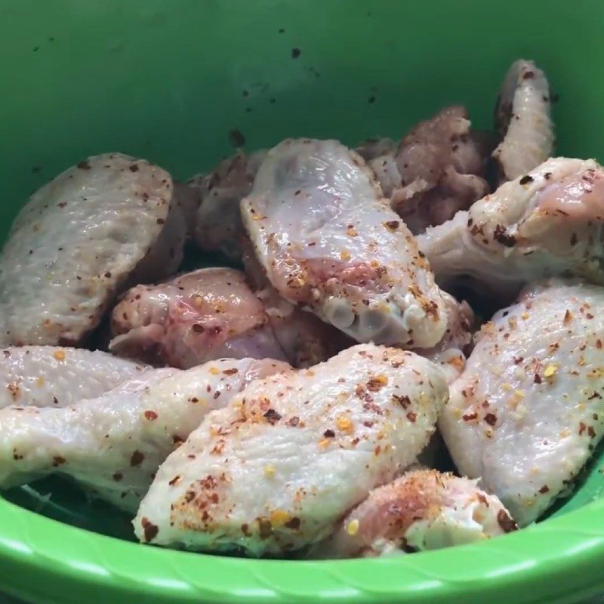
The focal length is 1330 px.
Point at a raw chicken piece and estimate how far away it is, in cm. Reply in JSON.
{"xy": [295, 453], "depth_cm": 34.7}
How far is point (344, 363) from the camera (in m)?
0.375
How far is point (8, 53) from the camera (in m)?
0.454
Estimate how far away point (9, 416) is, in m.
0.377
